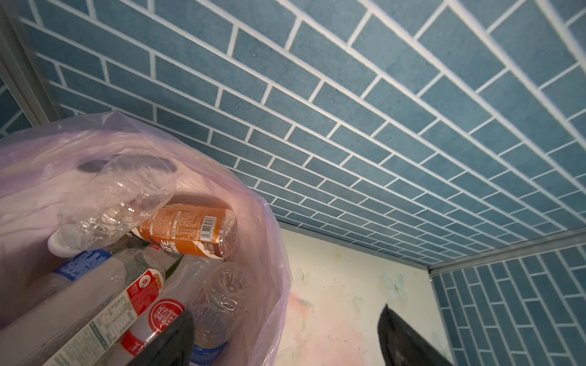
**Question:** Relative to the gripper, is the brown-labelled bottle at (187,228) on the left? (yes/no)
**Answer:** yes

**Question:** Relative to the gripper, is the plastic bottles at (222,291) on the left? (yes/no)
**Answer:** yes

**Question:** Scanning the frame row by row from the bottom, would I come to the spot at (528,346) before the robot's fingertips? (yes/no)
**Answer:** yes

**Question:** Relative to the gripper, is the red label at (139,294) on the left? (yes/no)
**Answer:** yes

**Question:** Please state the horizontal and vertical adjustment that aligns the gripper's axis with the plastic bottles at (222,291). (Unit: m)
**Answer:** 0.073 m to the left, 0.115 m down

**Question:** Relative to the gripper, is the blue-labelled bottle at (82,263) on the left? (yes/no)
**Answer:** yes

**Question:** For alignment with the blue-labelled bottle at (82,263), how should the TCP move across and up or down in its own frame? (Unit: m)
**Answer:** 0.229 m to the left, 0.077 m down

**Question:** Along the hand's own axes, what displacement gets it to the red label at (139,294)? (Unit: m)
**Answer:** 0.161 m to the left, 0.104 m down, 0.102 m forward

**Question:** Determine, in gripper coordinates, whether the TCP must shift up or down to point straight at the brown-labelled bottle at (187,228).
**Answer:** down

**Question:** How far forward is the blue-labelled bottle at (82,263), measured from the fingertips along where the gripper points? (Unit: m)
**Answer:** 0.121 m

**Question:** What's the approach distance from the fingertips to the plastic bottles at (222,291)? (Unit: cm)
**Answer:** 11.5 cm

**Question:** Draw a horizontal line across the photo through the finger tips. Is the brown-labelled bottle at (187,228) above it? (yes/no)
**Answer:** yes

